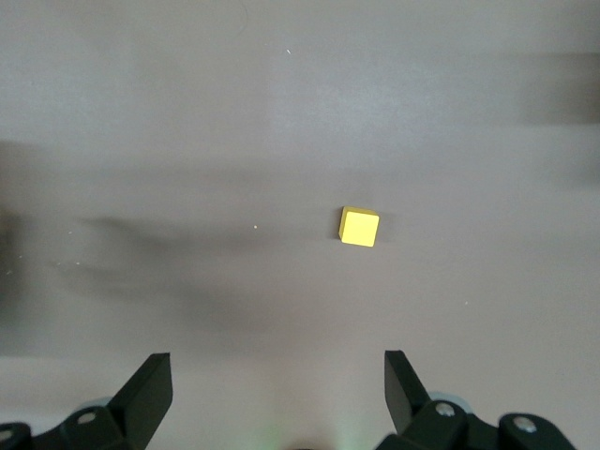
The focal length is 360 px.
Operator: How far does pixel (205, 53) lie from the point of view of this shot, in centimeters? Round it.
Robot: 54 cm.
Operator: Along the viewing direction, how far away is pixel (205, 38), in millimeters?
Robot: 535 mm.
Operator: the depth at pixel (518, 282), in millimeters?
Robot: 622 mm.
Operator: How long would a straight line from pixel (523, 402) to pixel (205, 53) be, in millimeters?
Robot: 828 mm.
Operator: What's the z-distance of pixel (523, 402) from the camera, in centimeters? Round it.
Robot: 68 cm.
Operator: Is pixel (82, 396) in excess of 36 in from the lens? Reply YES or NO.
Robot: NO.
